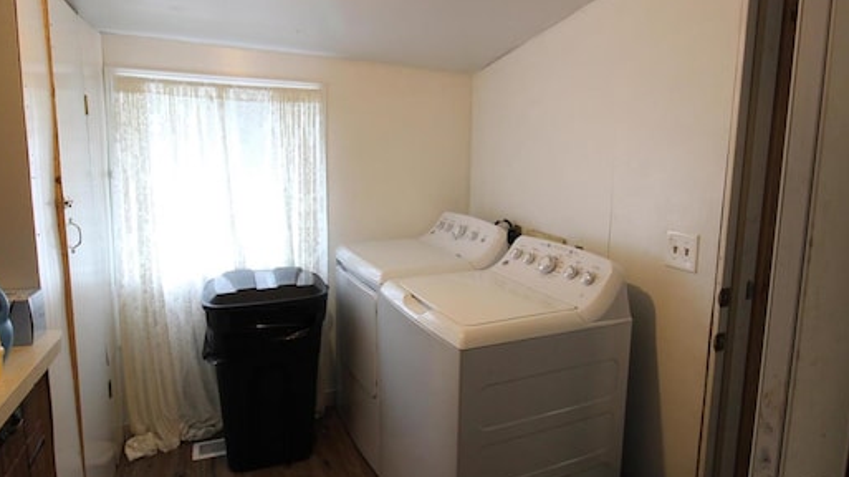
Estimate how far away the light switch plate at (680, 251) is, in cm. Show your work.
Opposite edges: (682, 232), (682, 270)
Actual size ~ 12.8 cm
Size in the image = 270 - 232 = 38 px
Focal length ~ 460 px
Distance from the camera = focal length * actual size / size in the image = 460 * 12.8 / 38 = 154.9 cm
